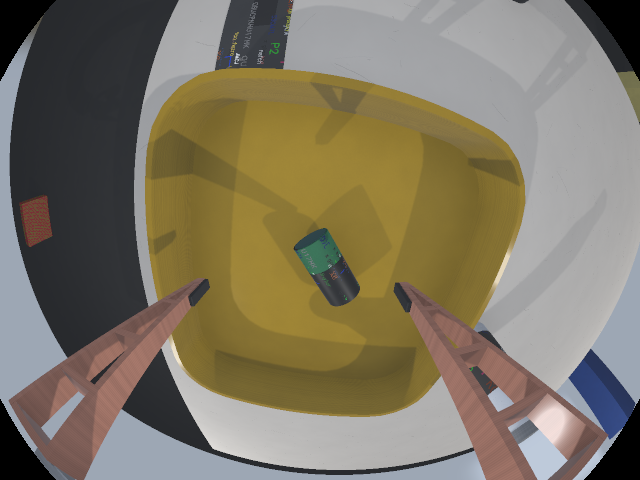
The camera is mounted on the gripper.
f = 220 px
**you're the gripper. is the spot at [399, 217] less than 5 cm from your fingertips? Reply YES or NO.**
NO.

**you're the gripper. is the bin at [297, 180] less than 3 cm from your fingertips? Reply YES or NO.**
NO.

**you're the gripper. is the card at [255, 34] less than 30 cm from your fingertips? Reply YES or NO.**
YES.

